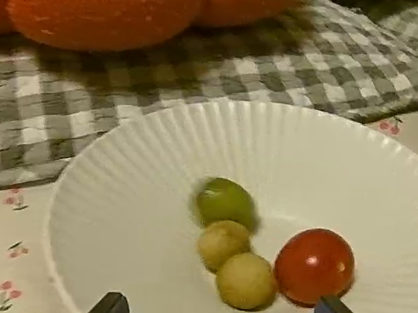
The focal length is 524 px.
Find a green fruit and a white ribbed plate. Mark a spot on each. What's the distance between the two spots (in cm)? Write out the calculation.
Green fruit: pixel (225, 201), depth ≈ 26.7 cm
White ribbed plate: pixel (298, 146), depth ≈ 31.3 cm
Gap in the image plane ≈ 5.4 cm
Depth gap = 31.3 - 26.7 = 4.6 cm
Total distance = sqrt(gap in the image plane^2 + depth gap^2) = sqrt(5.4^2 + 4.6^2) = 7.1 cm
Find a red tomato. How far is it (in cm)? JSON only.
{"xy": [313, 267], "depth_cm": 23.0}
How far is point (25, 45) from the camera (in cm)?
33.4
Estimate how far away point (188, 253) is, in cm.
26.2
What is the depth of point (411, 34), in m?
0.52
